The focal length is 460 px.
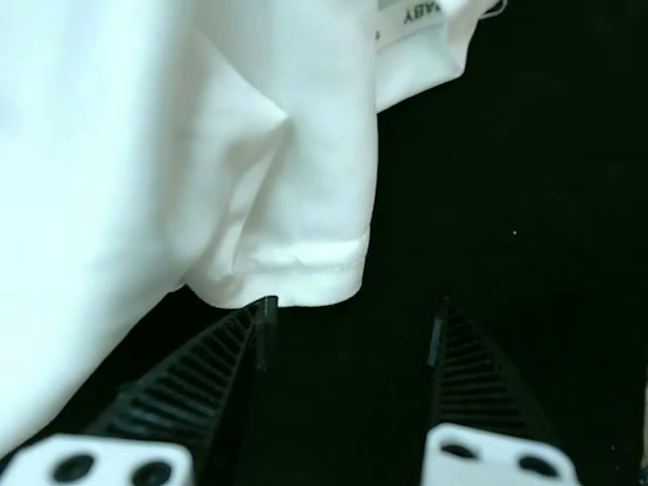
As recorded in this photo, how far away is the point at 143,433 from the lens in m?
0.09

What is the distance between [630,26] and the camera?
0.14 m

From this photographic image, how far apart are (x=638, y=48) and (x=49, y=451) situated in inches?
7.32

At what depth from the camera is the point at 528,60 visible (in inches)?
5.62

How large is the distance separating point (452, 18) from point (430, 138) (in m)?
0.04

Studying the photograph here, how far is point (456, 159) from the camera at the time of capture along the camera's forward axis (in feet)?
0.49

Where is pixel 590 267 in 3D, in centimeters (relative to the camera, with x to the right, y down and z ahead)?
(9.4, 1.0, 15.6)

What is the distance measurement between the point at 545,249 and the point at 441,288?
3.6 centimetres

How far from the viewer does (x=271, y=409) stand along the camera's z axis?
0.556ft

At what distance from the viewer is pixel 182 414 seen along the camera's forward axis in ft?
0.33

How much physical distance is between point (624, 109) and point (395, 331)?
0.335 feet

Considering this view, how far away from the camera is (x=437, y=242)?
0.512 ft

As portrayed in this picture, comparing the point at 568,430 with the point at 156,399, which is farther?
the point at 568,430

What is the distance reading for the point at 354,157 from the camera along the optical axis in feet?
0.46

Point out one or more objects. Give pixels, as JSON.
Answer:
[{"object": "white shirt", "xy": [204, 152]}]

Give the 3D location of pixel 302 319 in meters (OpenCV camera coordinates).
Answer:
(-0.004, 0.029, 0.162)

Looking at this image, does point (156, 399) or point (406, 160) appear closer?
point (156, 399)
